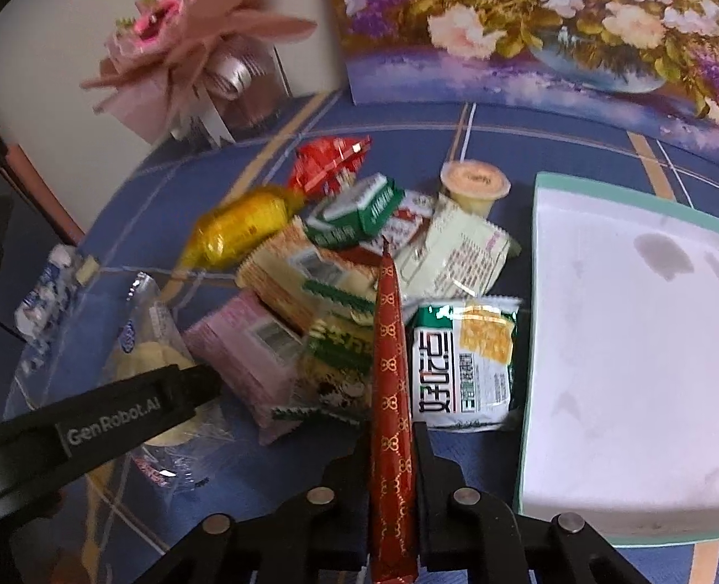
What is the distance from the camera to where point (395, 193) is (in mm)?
218

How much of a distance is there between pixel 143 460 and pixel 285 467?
80 mm

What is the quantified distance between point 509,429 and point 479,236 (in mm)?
114

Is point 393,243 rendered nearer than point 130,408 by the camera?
No

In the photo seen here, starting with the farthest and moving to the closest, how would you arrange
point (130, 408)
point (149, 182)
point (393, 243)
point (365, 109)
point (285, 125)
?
point (149, 182)
point (285, 125)
point (365, 109)
point (393, 243)
point (130, 408)

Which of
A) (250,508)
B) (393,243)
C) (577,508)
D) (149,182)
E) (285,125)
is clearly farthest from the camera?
(149,182)

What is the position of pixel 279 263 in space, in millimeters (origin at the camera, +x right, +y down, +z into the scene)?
(-50, -19, 209)

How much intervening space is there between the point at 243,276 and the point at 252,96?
31.9 cm

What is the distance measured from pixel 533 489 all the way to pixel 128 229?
53.6 centimetres

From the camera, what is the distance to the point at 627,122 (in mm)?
272

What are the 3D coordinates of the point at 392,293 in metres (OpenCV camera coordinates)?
(0.013, 0.001, 0.130)

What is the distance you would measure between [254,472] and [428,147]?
1.015 feet

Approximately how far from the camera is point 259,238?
0.25 meters

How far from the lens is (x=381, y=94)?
15.36 inches

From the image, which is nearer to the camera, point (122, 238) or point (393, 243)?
point (393, 243)

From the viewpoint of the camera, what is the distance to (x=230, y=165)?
401 mm

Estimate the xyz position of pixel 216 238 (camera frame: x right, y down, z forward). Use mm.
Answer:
(-109, -43, 242)

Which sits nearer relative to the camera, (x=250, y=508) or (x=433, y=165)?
(x=250, y=508)

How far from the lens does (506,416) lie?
0.14 m

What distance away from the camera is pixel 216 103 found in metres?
0.36

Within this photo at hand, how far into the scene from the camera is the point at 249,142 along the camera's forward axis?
42.8cm

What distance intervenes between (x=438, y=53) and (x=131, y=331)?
406 millimetres

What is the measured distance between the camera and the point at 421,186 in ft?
0.90
